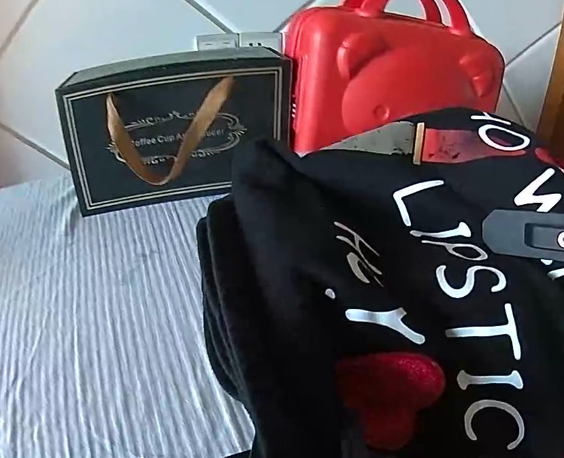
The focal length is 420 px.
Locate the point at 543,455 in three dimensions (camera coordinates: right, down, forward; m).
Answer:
(0.086, 0.070, 0.102)

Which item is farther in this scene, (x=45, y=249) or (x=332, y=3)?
(x=332, y=3)

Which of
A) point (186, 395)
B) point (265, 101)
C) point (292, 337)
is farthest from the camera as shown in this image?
point (265, 101)

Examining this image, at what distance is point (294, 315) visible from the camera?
0.367 ft

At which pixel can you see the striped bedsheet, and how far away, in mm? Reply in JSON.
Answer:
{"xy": [24, 383], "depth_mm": 212}

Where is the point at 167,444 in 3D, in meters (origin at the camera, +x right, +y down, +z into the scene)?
(-0.059, 0.105, 0.184)

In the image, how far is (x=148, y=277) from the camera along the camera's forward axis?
295 mm

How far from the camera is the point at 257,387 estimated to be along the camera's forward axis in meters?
0.094

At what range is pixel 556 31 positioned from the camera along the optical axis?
2.582ft

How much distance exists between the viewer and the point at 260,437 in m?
0.086

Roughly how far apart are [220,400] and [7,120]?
82.8 cm

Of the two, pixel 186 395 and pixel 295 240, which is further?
pixel 186 395

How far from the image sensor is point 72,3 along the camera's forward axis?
64.5cm

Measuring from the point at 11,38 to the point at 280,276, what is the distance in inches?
33.68

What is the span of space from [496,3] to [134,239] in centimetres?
89.1

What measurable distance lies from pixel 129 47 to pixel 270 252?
0.760m

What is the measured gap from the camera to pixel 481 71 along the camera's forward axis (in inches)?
17.34

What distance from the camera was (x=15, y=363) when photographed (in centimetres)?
22.4

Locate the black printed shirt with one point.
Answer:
(446, 287)
